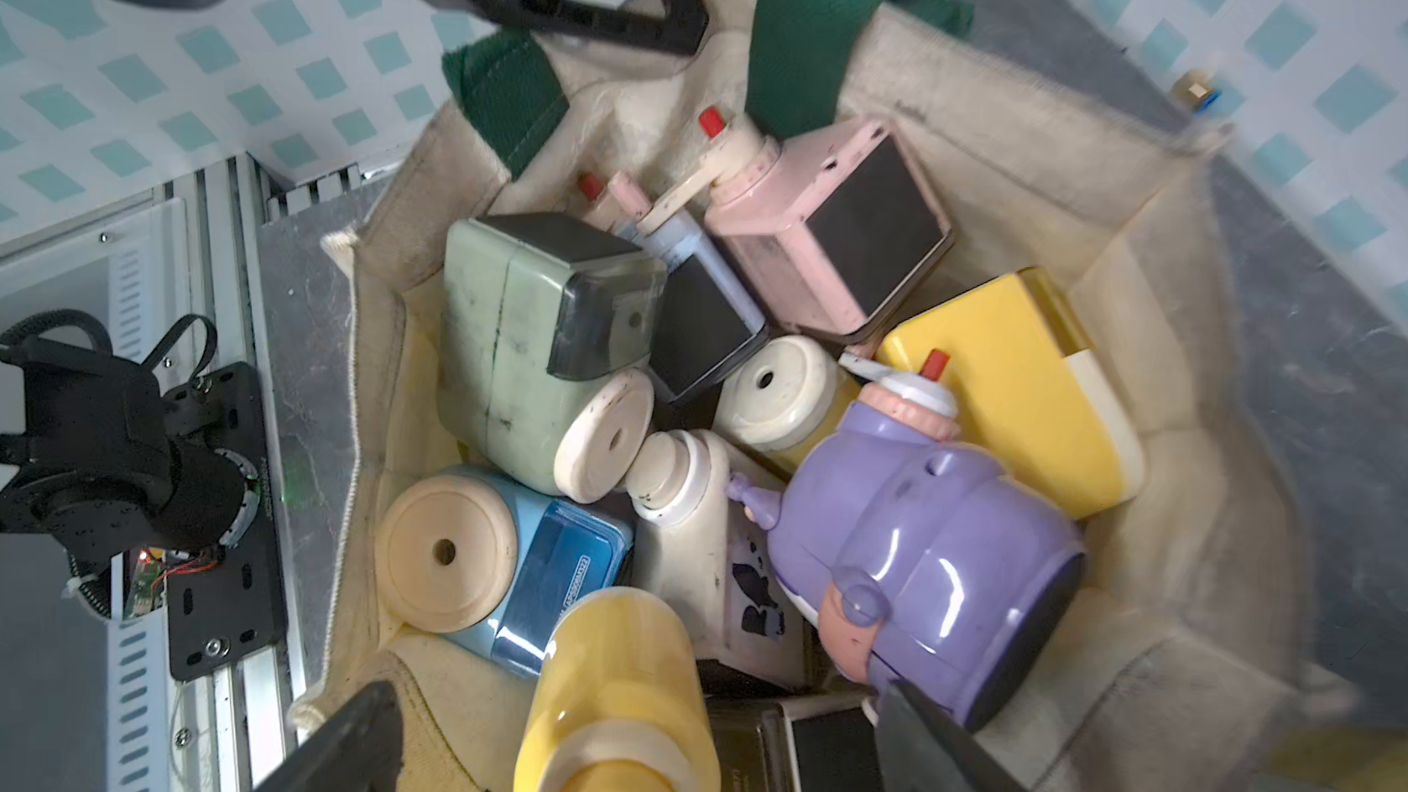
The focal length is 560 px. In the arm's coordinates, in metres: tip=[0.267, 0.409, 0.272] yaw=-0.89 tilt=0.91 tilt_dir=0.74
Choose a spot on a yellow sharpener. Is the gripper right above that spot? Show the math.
Yellow sharpener: at (607, 772)
Going straight down, the gripper lands at: (653, 720)
Error right in the picture ≈ -0.009 m
Error up in the picture ≈ -0.008 m
Picture right, in the arm's axes = (cos(yaw), sin(yaw)) = (cos(-0.89), sin(-0.89)) = (0.629, -0.777)
Picture up, in the arm's axes = (-sin(yaw), cos(yaw)) = (0.777, 0.629)
Move = error right × picture right + error up × picture up = -0.009 × (0.629, -0.777) + (-0.008) × (0.777, 0.629) = (-0.012, 0.002) m
New position = tip + move = (0.267, 0.409) + (-0.012, 0.002) = (0.255, 0.411) m
Distance to move = √((-0.012)² + 0.002²) = 0.012 m
Lined up (within 0.02 m)? 0.012 < 0.02, so yes
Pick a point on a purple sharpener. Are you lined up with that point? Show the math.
Purple sharpener: at (921, 544)
Going straight down, the gripper lands at: (653, 720)
Error right in the picture ≈ 0.070 m
Error up in the picture ≈ 0.039 m
Picture right, in the arm's axes = (cos(yaw), sin(yaw)) = (cos(-0.89), sin(-0.89)) = (0.629, -0.777)
Picture up, in the arm's axes = (-sin(yaw), cos(yaw)) = (0.777, 0.629)
Move = error right × picture right + error up × picture up = 0.070 × (0.629, -0.777) + 0.039 × (0.777, 0.629) = (0.074, -0.030) m
New position = tip + move = (0.267, 0.409) + (0.074, -0.030) = (0.341, 0.379) m
Distance to move = √(0.074² + (-0.030)²) = 0.080 m
Lined up (within 0.02 m)? 0.080 ≥ 0.02, so no
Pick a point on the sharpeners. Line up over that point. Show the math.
Sharpeners: at (519, 353)
Going straight down, the gripper lands at: (653, 720)
Error right in the picture ≈ -0.043 m
Error up in the picture ≈ 0.094 m
Picture right, in the arm's axes = (cos(yaw), sin(yaw)) = (cos(-0.89), sin(-0.89)) = (0.629, -0.777)
Picture up, in the arm's axes = (-sin(yaw), cos(yaw)) = (0.777, 0.629)
Move = error right × picture right + error up × picture up = -0.043 × (0.629, -0.777) + 0.094 × (0.777, 0.629) = (0.046, 0.093) m
New position = tip + move = (0.267, 0.409) + (0.046, 0.093) = (0.313, 0.502) m
Distance to move = √(0.046² + 0.093²) = 0.104 m
Already lined up (within 0.02 m)? 0.104 ≥ 0.02, so no
